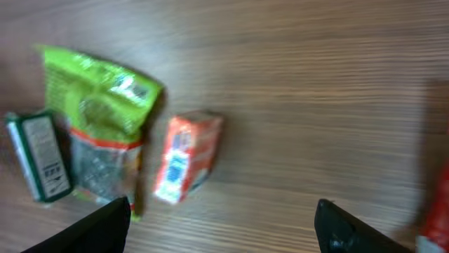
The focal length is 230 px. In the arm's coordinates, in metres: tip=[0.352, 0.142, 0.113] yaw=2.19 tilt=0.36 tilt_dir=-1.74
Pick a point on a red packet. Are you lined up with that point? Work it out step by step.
Red packet: pixel (435, 211)
Where the gripper would land: (257, 140)
Offset right in the picture ≈ 0.144 m
Offset up in the picture ≈ -0.048 m
Picture right, in the arm's axes = (cos(yaw), sin(yaw)) = (cos(2.19), sin(2.19)) = (-0.580, 0.814)
Picture up, in the arm's axes = (-sin(yaw), cos(yaw)) = (-0.814, -0.580)
Move = offset right × picture right + offset up × picture up = 0.144 × (-0.580, 0.814) + (-0.048) × (-0.814, -0.580) = (-0.044, 0.145) m
New position = tip + move = (0.352, 0.142) + (-0.044, 0.145) = (0.308, 0.287) m
Length of the move = √((-0.044)² + 0.145²) = 0.152 m
Lined up (within 0.02 m)? 0.152 ≥ 0.02, so no
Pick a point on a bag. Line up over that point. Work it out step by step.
Bag: pixel (99, 92)
Where the gripper would land: (257, 140)
Offset right in the picture ≈ -0.155 m
Offset up in the picture ≈ 0.044 m
Picture right, in the arm's axes = (cos(yaw), sin(yaw)) = (cos(2.19), sin(2.19)) = (-0.580, 0.814)
Picture up, in the arm's axes = (-sin(yaw), cos(yaw)) = (-0.814, -0.580)
Move = offset right × picture right + offset up × picture up = -0.155 × (-0.580, 0.814) + 0.044 × (-0.814, -0.580) = (0.054, -0.152) m
New position = tip + move = (0.352, 0.142) + (0.054, -0.152) = (0.406, -0.010) m
Length of the move = √(0.054² + (-0.152)²) = 0.161 m
Already lined up (within 0.02 m)? 0.161 ≥ 0.02, so no
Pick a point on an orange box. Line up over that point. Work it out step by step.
Orange box: pixel (188, 158)
Where the gripper would land: (257, 140)
Offset right in the picture ≈ -0.048 m
Offset up in the picture ≈ -0.005 m
Picture right, in the arm's axes = (cos(yaw), sin(yaw)) = (cos(2.19), sin(2.19)) = (-0.580, 0.814)
Picture up, in the arm's axes = (-sin(yaw), cos(yaw)) = (-0.814, -0.580)
Move = offset right × picture right + offset up × picture up = -0.048 × (-0.580, 0.814) + (-0.005) × (-0.814, -0.580) = (0.032, -0.036) m
New position = tip + move = (0.352, 0.142) + (0.032, -0.036) = (0.384, 0.106) m
Length of the move = √(0.032² + (-0.036)²) = 0.048 m
Already lined up (within 0.02 m)? 0.048 ≥ 0.02, so no
